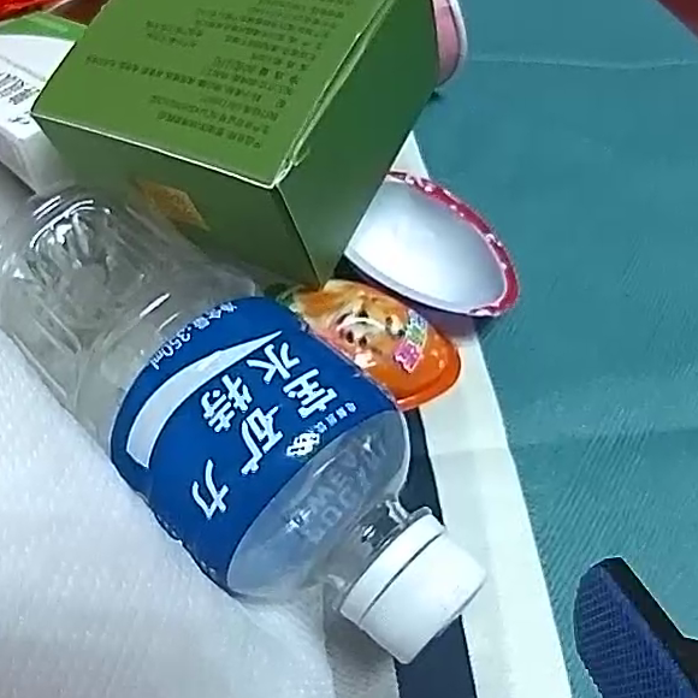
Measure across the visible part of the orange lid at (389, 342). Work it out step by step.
Physical size: about 4.9 cm
Edges: (324, 284), (444, 391)
Apparent size = sqrt((444 - 324)^2 + (391 - 284)^2) = 161 px
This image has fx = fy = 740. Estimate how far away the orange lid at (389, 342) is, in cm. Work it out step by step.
Depth = focal length * physical size / apparent size = 740 * 4.9 / 161 = 22.5 cm
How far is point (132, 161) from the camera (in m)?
0.209
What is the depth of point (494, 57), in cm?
34.9
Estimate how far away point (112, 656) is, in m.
0.128
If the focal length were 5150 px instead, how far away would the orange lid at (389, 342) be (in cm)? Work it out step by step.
Depth = focal length * physical size / apparent size = 5150 * 4.9 / 161 = 156.7 cm
